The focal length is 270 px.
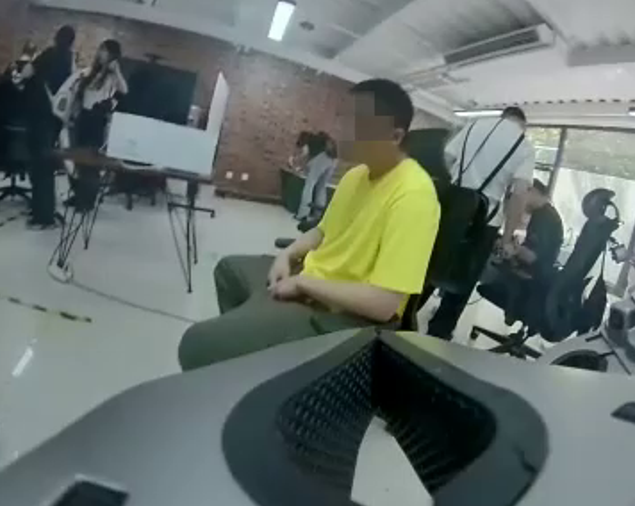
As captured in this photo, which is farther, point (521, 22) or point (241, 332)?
point (521, 22)

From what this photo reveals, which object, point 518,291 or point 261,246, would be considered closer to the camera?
point 518,291

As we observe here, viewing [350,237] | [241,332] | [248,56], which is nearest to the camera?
[241,332]

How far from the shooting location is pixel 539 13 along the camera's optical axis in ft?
4.47

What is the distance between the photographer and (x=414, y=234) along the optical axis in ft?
2.13

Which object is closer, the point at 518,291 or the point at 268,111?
the point at 518,291

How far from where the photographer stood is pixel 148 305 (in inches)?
61.06

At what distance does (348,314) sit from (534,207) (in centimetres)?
151.0

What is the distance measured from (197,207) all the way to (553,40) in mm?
4382

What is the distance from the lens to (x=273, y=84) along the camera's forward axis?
399.0cm

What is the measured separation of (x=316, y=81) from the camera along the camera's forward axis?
4127 millimetres

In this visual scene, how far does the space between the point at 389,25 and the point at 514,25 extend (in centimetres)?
149.3

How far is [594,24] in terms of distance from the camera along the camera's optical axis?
3.572 feet

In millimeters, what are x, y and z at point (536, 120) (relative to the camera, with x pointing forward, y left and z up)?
(3765, -4262, 2504)

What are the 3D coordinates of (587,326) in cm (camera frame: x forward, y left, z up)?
(102.5, -139.3, -49.4)

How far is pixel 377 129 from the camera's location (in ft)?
2.24

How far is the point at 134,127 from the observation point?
1.36 meters

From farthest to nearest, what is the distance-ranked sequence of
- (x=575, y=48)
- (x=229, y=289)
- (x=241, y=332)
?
(x=575, y=48), (x=229, y=289), (x=241, y=332)

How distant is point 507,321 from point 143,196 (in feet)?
13.52

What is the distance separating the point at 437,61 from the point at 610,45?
2.52 metres

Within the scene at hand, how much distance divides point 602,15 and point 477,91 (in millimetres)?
3053

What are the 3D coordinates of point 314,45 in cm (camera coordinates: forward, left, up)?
(379.9, 20.7, 348.6)

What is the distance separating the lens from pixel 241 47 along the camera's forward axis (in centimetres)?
362.2
